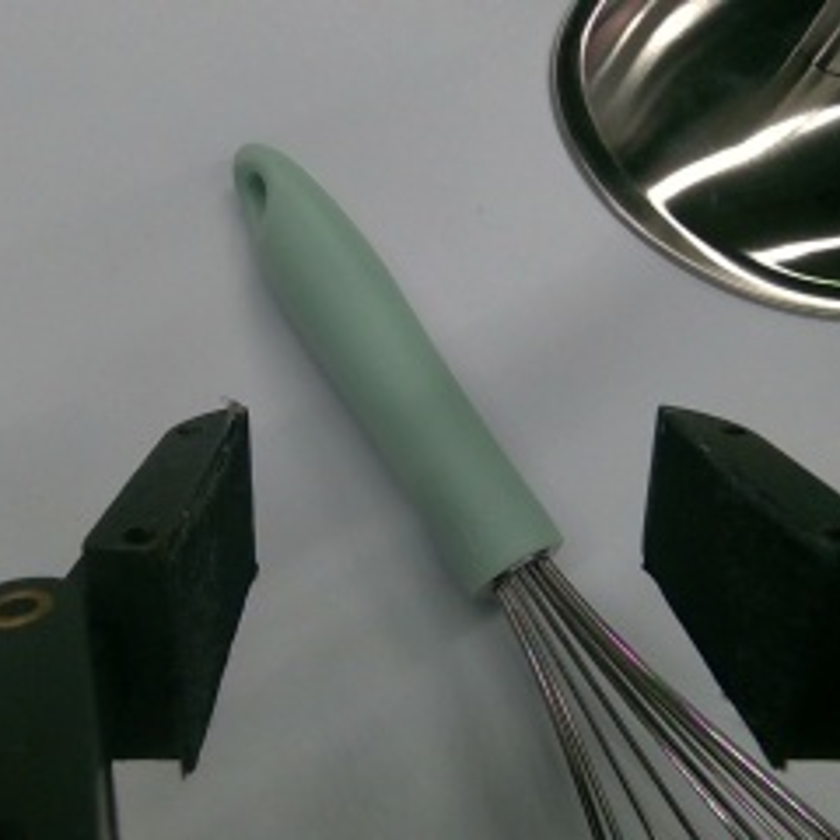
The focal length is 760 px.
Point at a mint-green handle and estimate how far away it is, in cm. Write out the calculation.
Pixel: (341, 302)
Opposite edges: (337, 388), (422, 332)
Apparent span = √((422 − 337)² + (388 − 332)²) = 102 px
Actual span ≈ 2.2 cm
Depth = focal length × actual span ÷ apparent span = 760 × 2.2 ÷ 102 = 16.4 cm
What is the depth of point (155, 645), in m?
0.07
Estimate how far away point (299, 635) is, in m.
0.16
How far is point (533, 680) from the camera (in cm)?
15.9
